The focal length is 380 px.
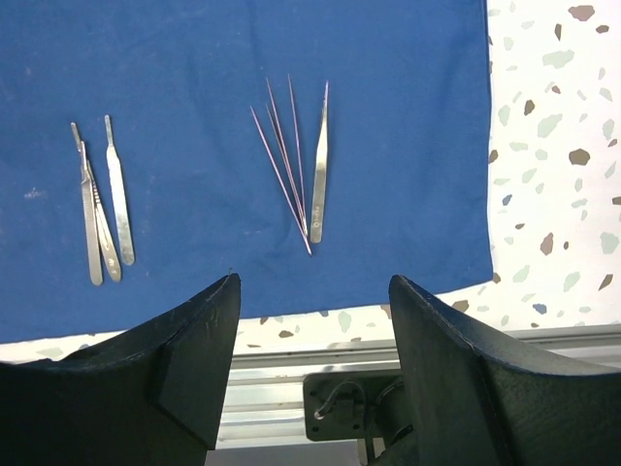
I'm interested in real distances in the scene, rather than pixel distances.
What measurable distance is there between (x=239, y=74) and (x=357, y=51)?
9.5 centimetres

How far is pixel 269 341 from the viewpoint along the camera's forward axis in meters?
0.362

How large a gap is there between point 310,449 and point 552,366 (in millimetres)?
373

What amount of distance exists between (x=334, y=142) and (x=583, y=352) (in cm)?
32.3

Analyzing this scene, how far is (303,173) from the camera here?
12.59 inches

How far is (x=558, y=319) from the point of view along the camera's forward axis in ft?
1.208

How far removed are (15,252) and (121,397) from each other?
355 millimetres

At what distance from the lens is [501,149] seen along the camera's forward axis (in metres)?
0.328

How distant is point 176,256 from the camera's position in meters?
0.335

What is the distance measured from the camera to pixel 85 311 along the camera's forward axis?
1.131 feet

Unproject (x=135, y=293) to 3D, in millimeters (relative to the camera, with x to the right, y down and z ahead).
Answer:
(-165, 49, 342)

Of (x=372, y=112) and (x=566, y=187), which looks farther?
(x=566, y=187)

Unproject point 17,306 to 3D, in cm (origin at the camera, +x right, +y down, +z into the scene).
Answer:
(-27.2, 6.1, 34.1)

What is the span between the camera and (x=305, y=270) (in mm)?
341

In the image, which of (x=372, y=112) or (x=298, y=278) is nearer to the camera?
(x=372, y=112)

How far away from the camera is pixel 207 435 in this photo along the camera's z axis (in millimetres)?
106

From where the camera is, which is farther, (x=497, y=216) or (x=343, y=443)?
(x=343, y=443)

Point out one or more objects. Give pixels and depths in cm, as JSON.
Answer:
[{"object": "royal-blue cloth", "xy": [243, 58], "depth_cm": 29.7}]
